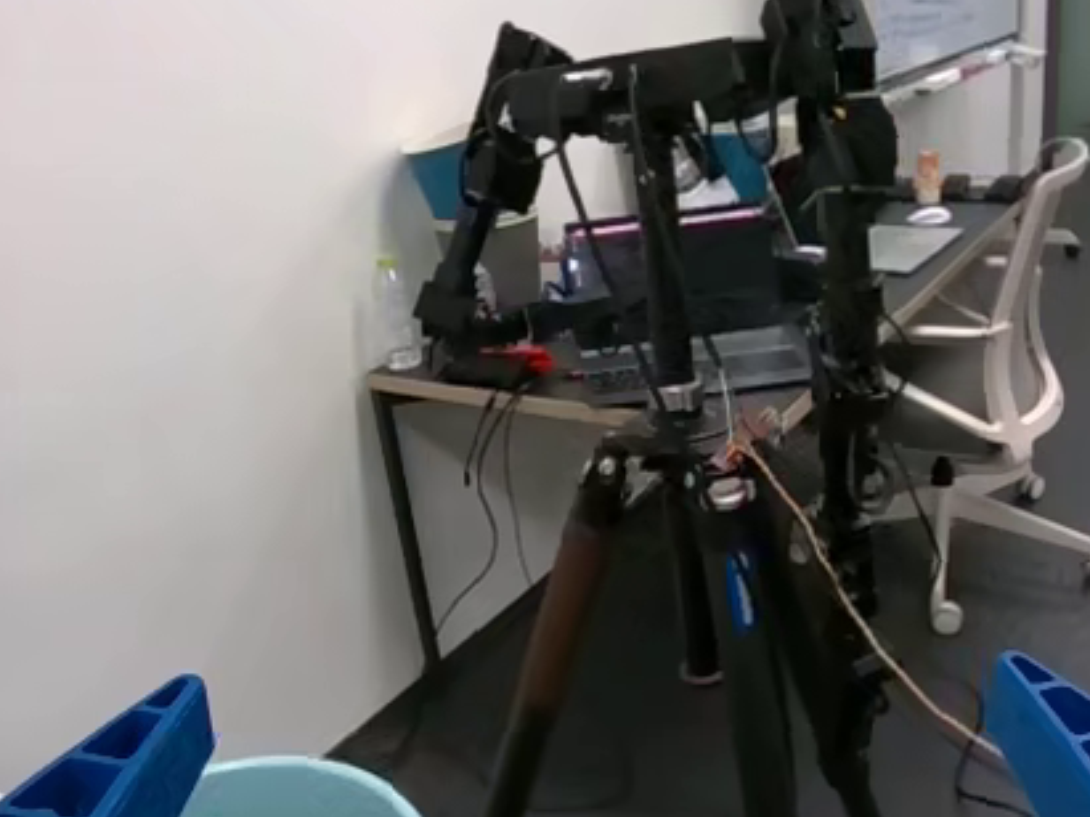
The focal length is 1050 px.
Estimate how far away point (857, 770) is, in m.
0.935
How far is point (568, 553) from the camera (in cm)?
85.5
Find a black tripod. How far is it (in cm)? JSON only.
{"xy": [735, 571], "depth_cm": 77.8}
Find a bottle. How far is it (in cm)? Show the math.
Position in the image: (393, 301)
Edges: (392, 257), (401, 368)
Size in the image = sqrt((401 - 392)^2 + (368 - 257)^2) = 111 px
True size ≈ 20.3 cm
Depth = focal length * true size / size in the image = 1050 * 20.3 / 111 = 192.0 cm
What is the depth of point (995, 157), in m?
4.708
